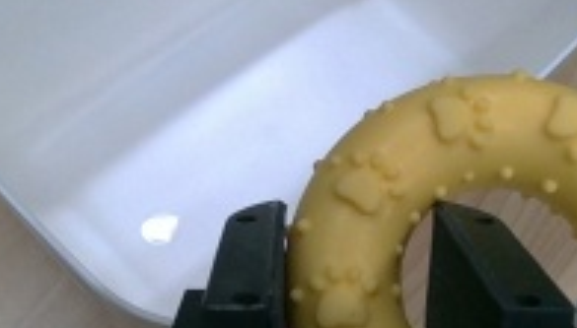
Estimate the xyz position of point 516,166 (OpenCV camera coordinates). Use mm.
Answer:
(31, 0, 87)

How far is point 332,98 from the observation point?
0.356 metres

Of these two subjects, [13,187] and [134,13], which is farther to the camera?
[134,13]

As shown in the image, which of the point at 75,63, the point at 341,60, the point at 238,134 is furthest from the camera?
the point at 341,60

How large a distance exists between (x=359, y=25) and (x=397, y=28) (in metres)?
0.023

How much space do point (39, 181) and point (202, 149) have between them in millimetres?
80

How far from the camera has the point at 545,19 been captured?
320 mm

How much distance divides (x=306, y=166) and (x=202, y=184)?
5.4cm

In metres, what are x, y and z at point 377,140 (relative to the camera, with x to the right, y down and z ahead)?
(0.012, -0.003, 0.086)

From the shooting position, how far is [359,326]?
78 mm

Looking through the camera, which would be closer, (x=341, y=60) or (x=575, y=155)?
(x=575, y=155)

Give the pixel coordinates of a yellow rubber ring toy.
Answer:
(495,175)

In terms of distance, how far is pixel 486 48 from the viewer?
36.2cm

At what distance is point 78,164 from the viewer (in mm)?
317

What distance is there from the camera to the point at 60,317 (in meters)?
0.289

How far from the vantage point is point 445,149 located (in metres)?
0.086

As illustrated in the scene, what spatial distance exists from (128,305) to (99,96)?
0.658 feet

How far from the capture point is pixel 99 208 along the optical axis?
0.310m
